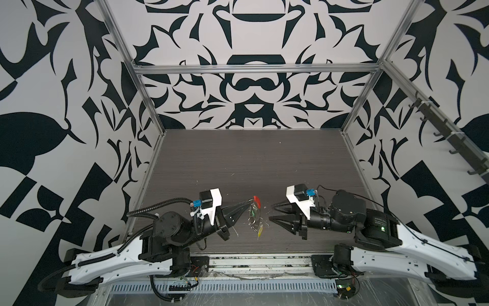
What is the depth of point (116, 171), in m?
0.854
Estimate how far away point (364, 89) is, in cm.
103.7
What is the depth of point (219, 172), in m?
1.030
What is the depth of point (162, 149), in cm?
119.4
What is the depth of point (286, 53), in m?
0.911
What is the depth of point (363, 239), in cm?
43.6
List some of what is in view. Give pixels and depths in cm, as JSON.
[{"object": "white slotted cable duct", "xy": [315, 285], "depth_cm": 71.6}, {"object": "green circuit board", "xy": [345, 288], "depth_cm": 71.1}, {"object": "aluminium front rail", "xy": [236, 265], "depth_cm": 75.9}]
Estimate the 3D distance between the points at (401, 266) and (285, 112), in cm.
86.9
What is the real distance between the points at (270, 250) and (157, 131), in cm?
96.9
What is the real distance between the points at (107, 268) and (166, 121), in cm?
91.5
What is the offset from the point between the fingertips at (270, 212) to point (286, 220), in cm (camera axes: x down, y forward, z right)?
0.2, -5.4, 3.4
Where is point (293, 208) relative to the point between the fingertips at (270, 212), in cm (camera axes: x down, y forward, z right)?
-1.3, -0.4, 6.3
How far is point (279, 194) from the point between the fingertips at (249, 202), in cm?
9.3
